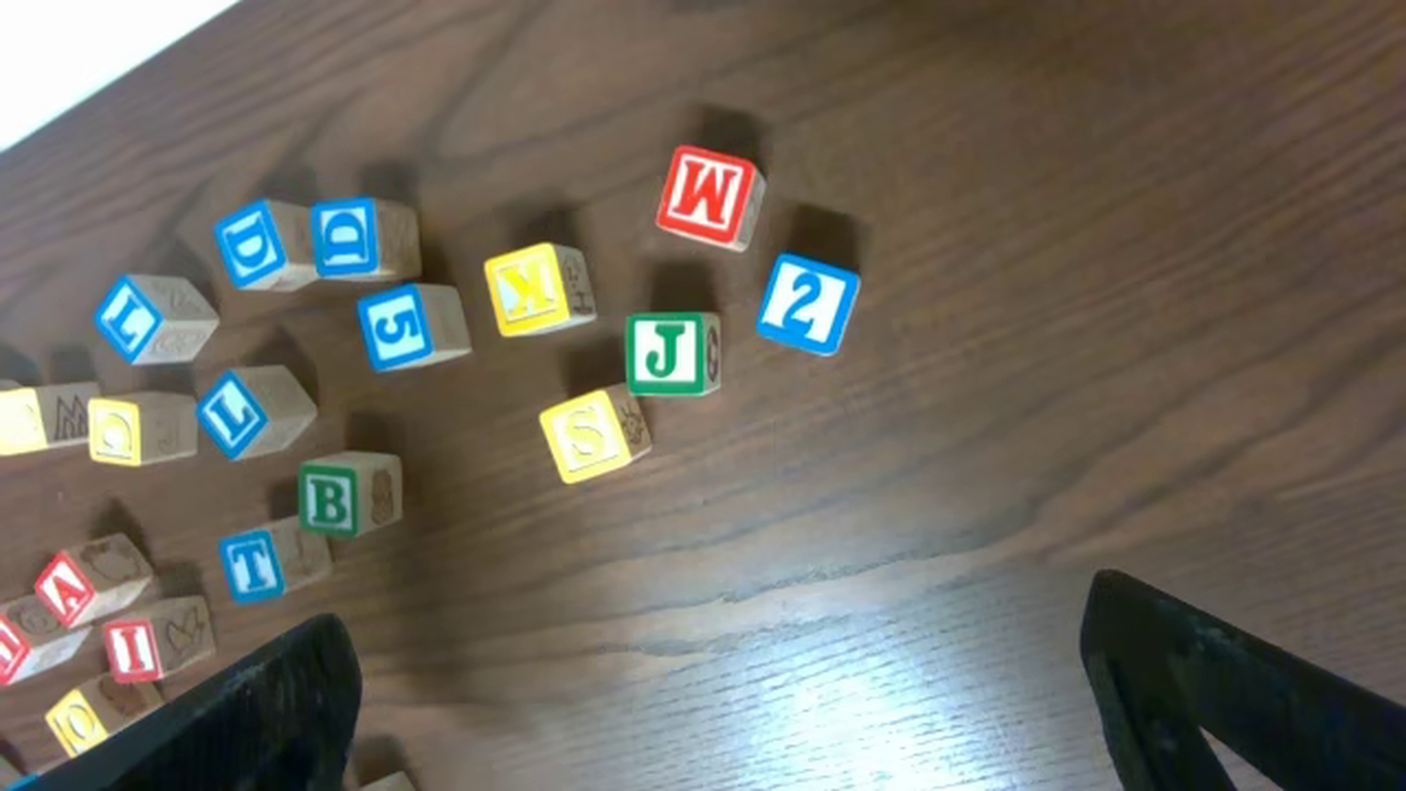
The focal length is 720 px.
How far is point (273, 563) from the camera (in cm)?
31.3
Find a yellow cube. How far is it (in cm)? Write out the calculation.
Position in the image: (598, 431)
Edges: (553, 450), (641, 416)
Apparent span = √((641 - 553)² + (450 - 416)²) = 94 px
Physical span ≈ 3.7 cm
Distance from the camera = focal length · physical span / apparent span = 720 · 3.7 / 94 = 28.3 cm
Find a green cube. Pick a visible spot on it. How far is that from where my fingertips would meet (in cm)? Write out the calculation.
Where the fingertips would meet: pixel (694, 654), depth ≈ 9.5 cm
Green cube: pixel (671, 339), depth ≈ 26.1 cm
Forward = object depth - fingertip depth = 26.1 - 9.5 = 16.6 cm
Right of the fingertips ≈ -0.9 cm
Down from the fingertips ≈ -5.4 cm
Straight-line distance = √(forward² + right² + down²) = √(16.6² + (-0.9)² + (-5.4)²) = 17.5 cm
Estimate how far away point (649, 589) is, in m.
0.305
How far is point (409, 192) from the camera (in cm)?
31.4
